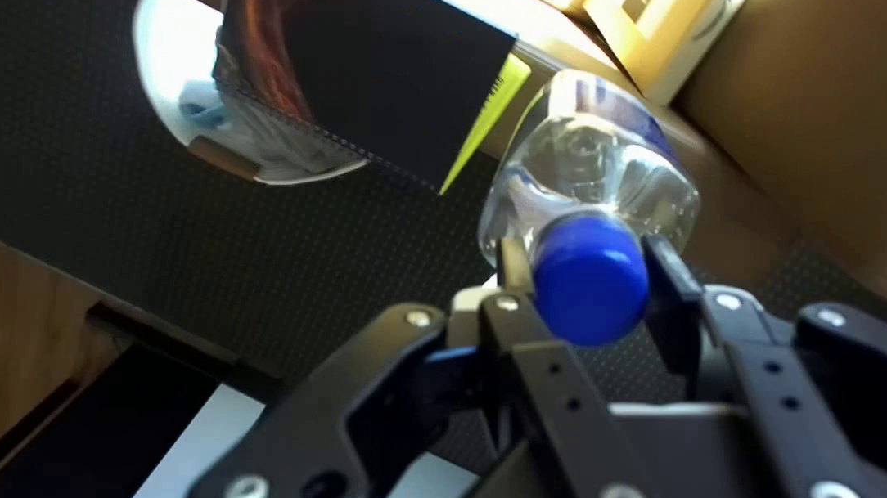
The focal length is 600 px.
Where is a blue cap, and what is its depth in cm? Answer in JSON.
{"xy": [591, 295], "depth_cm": 16.1}
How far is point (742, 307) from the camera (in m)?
0.126
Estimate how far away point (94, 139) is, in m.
1.369
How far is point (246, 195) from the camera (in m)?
1.370
